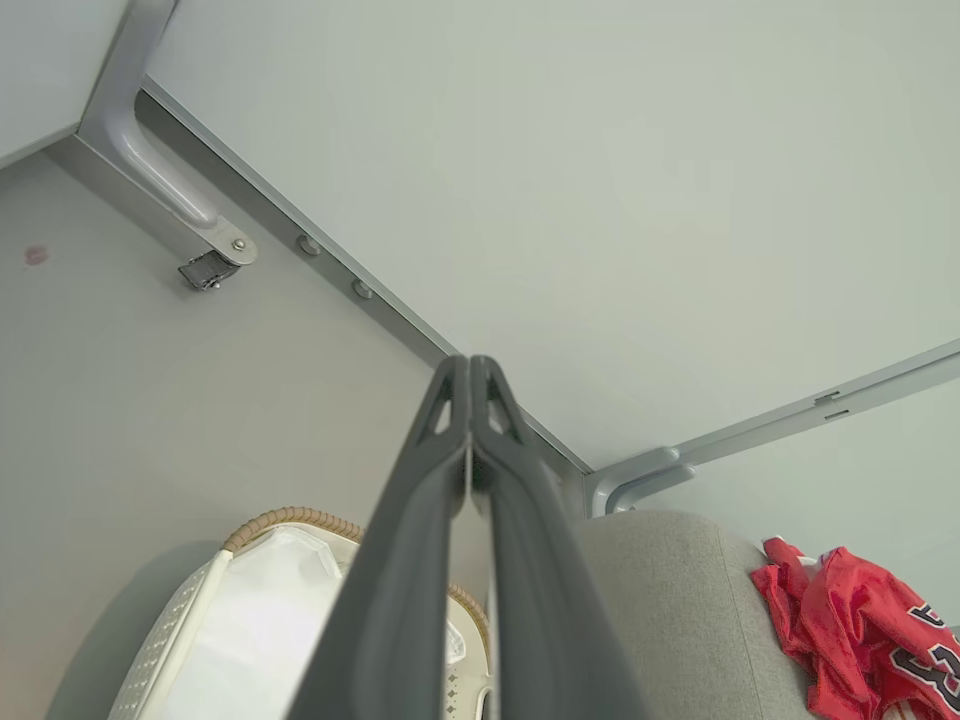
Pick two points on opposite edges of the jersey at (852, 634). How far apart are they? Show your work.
True size ≈ 14.0 cm
Endpoints: (796, 659), (926, 603)
Apparent size = √((926 − 796)² + (659 − 603)²) = 142 px
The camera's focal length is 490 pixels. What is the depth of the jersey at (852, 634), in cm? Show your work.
Distance = focal length × true size ÷ apparent size = 490 × 14.0 ÷ 142 = 48.3 cm
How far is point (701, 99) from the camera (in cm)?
49.4
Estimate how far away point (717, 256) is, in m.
0.606
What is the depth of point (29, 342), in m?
0.421
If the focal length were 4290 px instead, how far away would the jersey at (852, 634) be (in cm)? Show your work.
Distance = focal length × true size ÷ apparent size = 4290 × 14.0 ÷ 142 = 423.0 cm
